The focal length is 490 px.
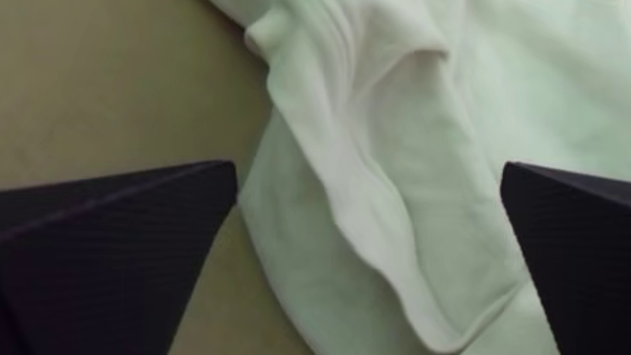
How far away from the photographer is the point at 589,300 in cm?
7.4

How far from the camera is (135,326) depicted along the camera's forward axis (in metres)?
0.080

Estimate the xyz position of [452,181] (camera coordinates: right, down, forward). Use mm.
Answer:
(46, 2, 159)

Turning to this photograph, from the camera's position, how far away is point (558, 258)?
85mm

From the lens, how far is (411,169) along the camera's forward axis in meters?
0.163

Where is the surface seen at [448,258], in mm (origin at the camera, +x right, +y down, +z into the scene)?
(44, 29, 159)

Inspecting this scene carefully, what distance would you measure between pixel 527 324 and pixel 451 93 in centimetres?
8.4

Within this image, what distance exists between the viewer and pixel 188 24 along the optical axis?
10.00 inches

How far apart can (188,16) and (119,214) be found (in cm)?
21.1

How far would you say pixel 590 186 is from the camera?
7.5 cm

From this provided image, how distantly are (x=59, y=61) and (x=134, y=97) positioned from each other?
0.055 meters

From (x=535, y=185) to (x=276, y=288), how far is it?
0.126m

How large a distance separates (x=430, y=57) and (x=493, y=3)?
2.81 inches

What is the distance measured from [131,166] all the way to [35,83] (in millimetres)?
79

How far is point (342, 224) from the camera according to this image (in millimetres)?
148

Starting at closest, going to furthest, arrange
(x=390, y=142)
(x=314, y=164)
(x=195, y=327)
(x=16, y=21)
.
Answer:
(x=314, y=164), (x=390, y=142), (x=195, y=327), (x=16, y=21)

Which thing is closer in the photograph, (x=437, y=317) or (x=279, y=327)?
(x=437, y=317)

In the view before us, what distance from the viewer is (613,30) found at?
0.571ft

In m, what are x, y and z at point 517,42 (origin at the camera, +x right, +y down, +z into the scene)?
(0.088, -0.056, 0.193)

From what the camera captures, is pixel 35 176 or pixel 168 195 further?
pixel 35 176

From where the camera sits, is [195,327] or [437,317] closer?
[437,317]

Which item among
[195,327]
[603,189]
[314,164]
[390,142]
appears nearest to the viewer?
[603,189]

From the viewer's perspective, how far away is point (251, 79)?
0.243 meters
